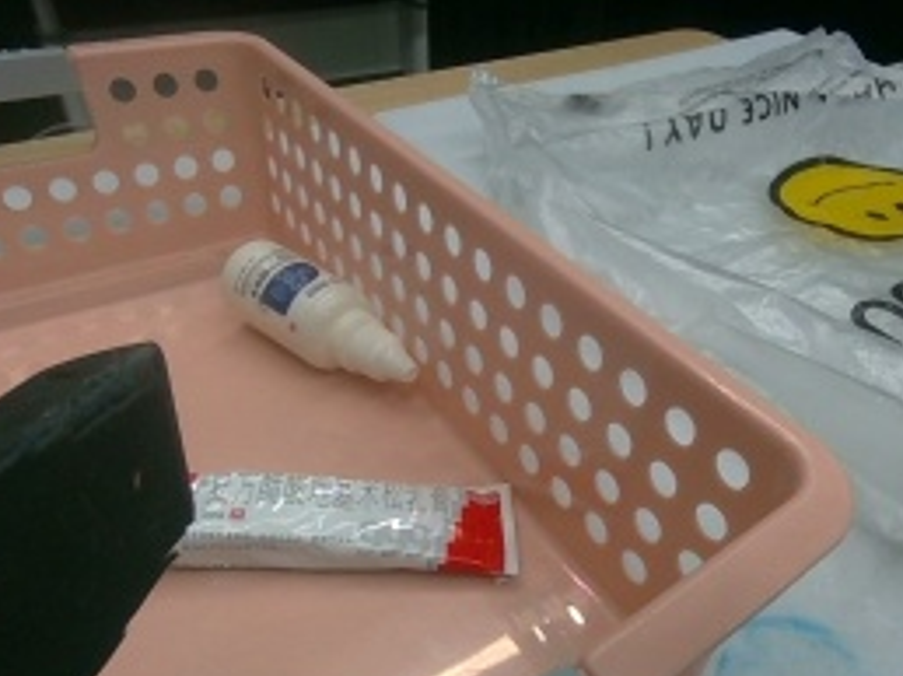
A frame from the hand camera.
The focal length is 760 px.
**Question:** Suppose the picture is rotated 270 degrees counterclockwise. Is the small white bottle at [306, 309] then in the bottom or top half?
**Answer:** Top

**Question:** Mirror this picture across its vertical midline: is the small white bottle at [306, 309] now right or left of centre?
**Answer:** Right

